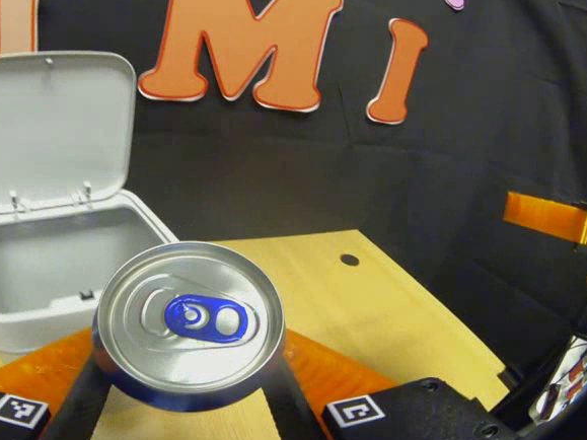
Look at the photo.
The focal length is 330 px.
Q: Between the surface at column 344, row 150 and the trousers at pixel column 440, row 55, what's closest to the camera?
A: not visible
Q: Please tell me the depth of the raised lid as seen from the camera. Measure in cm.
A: around 26.3 cm
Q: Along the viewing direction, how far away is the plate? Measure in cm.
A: no plate in this image
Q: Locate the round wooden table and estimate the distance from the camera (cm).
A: no round wooden table in view
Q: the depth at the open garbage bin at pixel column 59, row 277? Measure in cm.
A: around 38.3 cm
